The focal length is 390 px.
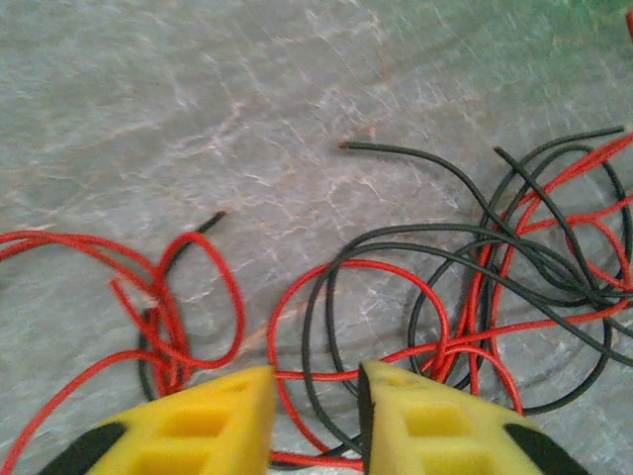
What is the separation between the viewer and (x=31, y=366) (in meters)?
0.156

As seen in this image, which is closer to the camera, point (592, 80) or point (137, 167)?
point (137, 167)

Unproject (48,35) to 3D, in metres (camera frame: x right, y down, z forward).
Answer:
(-0.118, -0.091, 0.173)

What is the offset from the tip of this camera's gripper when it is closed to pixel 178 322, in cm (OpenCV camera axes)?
(-5.8, 0.1, 7.1)

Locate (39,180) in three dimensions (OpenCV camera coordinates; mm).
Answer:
(-117, -25, 165)

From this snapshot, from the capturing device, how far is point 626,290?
0.192 meters

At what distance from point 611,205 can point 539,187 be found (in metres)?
0.059

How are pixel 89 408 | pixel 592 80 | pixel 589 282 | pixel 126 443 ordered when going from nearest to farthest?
pixel 126 443 → pixel 89 408 → pixel 589 282 → pixel 592 80

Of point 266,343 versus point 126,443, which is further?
point 266,343

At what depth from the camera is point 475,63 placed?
0.693 ft

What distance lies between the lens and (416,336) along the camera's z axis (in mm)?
186

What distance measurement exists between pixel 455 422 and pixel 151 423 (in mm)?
53

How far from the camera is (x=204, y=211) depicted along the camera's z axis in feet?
0.576

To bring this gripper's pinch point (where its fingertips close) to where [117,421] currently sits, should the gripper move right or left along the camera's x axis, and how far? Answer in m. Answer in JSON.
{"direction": "left", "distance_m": 0.034}

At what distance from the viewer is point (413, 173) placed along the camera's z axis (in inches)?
7.73

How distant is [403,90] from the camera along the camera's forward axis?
0.201m

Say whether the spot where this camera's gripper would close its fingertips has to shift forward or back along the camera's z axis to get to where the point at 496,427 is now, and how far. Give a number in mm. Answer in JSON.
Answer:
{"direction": "back", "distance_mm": 32}

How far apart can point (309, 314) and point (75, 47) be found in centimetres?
16.0

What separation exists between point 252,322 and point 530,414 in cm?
14.1

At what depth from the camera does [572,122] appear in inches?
8.57

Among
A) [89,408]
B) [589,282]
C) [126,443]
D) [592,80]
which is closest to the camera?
[126,443]

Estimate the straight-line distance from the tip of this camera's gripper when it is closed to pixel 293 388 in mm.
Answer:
86

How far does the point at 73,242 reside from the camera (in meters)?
0.161

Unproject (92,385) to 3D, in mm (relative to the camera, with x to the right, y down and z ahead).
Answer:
(-90, 60, 159)

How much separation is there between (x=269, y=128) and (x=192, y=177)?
0.142 feet

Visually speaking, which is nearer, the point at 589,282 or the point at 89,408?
the point at 89,408

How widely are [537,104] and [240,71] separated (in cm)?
16.3
